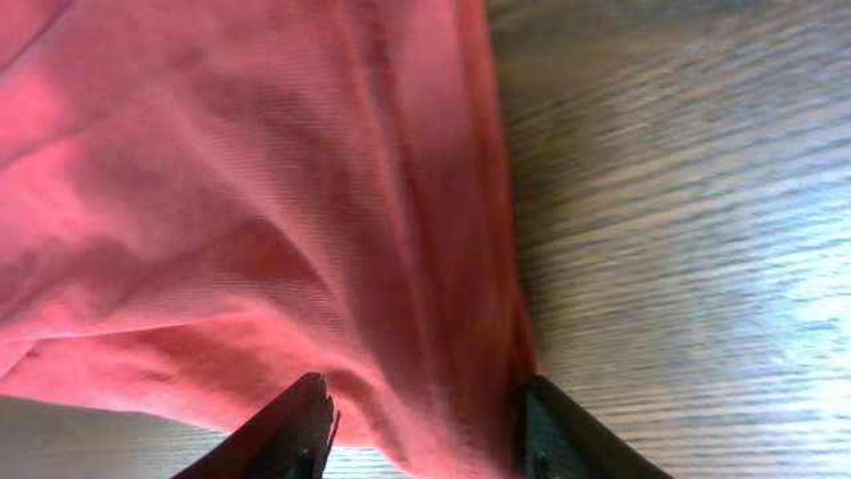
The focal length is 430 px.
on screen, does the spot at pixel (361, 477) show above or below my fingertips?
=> The spot at pixel (361, 477) appears below the fingertips in the picture.
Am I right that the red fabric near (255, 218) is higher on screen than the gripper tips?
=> Yes.
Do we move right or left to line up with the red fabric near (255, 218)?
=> I'm going with left.
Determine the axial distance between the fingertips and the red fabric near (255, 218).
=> Roughly 3.0 centimeters.
